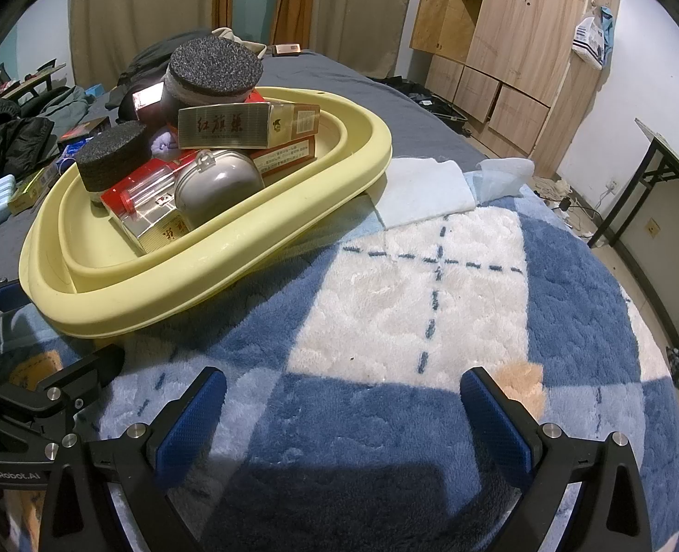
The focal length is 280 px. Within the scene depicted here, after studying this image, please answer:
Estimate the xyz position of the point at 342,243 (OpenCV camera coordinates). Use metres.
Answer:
(0.002, -0.018, 0.155)

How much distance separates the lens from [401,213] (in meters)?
0.172

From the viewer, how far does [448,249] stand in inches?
6.10

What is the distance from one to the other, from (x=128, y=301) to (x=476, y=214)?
202mm

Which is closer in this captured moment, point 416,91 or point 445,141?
point 445,141

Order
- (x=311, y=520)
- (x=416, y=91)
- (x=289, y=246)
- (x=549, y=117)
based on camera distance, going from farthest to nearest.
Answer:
(x=416, y=91) → (x=549, y=117) → (x=289, y=246) → (x=311, y=520)

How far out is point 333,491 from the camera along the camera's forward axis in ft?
0.264

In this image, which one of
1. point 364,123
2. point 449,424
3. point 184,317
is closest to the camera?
point 449,424

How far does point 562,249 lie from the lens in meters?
0.163

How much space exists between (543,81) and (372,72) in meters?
1.226

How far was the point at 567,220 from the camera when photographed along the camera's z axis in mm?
1125

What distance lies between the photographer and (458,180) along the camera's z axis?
19.7 centimetres

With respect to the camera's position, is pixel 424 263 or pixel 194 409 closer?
pixel 194 409

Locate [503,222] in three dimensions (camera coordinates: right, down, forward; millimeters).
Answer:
(113, -38, 174)

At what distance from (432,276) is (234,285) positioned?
0.101m

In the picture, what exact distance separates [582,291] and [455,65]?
2.059 metres

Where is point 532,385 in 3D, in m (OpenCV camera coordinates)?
(0.088, 0.049, 0.103)

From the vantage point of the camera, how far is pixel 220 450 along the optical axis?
8.7 centimetres

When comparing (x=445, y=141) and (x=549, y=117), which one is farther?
(x=549, y=117)

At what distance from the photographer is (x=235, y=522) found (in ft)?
0.227

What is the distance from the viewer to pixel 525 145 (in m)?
1.259

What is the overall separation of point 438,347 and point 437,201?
106mm

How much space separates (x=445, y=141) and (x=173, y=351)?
306 mm
